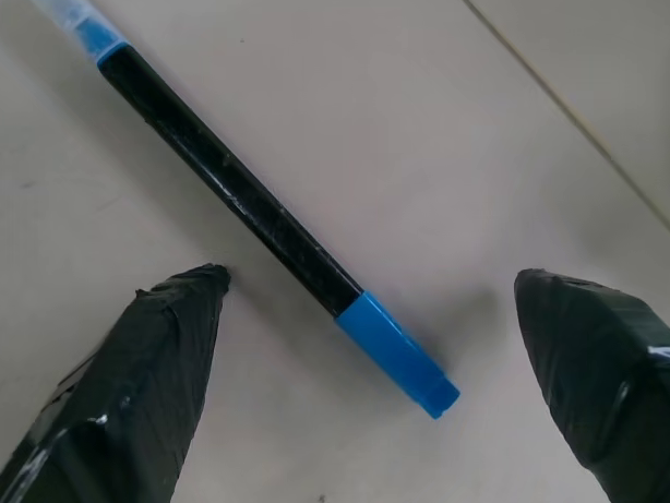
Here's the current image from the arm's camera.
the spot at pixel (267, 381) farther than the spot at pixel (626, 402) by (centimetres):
3.6
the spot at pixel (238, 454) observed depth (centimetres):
9.6
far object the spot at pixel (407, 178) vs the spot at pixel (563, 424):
spot at pixel (407, 178)
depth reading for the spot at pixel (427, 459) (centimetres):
10.0
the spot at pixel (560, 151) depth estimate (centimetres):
12.2
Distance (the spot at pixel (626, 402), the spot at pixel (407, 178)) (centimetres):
6.7
